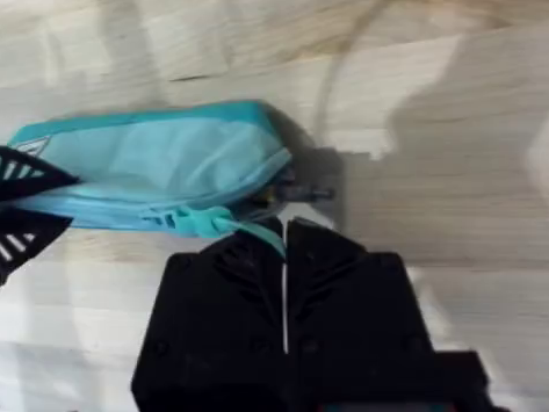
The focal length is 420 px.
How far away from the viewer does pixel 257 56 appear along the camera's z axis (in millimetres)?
265

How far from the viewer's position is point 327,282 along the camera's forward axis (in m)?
0.14

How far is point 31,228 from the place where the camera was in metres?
0.23

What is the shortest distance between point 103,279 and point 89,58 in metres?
0.18

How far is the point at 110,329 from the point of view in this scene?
38.4 cm

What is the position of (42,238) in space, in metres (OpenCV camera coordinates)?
(-0.125, 0.017, 0.230)

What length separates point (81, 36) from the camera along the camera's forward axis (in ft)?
1.00

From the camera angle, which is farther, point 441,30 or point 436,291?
point 436,291

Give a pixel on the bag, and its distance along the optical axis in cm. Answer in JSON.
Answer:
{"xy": [154, 160], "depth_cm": 23.7}

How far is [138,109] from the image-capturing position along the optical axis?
0.31m

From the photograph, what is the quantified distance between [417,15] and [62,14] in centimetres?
24.4

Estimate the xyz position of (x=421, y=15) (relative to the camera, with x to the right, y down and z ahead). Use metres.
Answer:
(0.080, -0.103, 0.227)

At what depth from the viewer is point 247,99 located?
0.28 m

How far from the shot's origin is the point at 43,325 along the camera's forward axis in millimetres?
415

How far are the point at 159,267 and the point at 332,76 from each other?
20.1 cm

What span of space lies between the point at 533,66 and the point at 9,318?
0.49m

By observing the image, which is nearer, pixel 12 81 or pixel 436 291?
pixel 436 291
